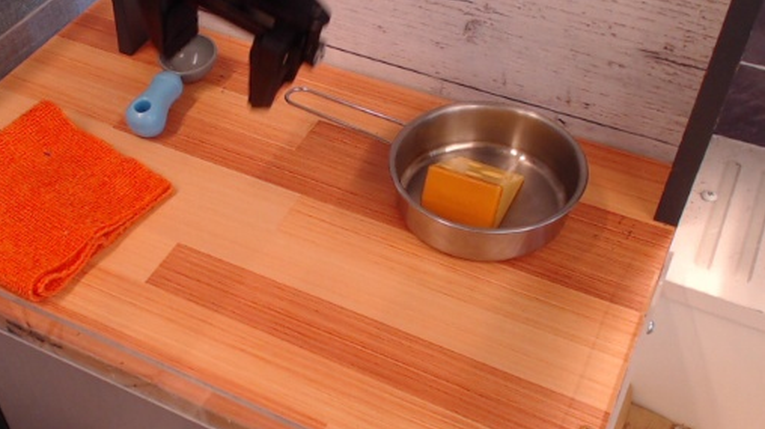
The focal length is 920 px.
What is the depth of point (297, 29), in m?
0.39
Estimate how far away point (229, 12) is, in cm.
40.5
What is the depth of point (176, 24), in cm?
43.9
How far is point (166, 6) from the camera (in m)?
0.42
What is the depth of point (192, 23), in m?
0.45
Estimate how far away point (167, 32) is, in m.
0.43
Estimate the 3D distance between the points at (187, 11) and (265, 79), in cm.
6.4
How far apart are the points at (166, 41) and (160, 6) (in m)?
0.03
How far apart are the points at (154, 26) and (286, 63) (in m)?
0.07
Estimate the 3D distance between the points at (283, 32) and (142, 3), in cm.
7.3
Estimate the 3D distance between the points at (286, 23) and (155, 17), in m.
0.07
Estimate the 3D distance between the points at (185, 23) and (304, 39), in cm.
8.1
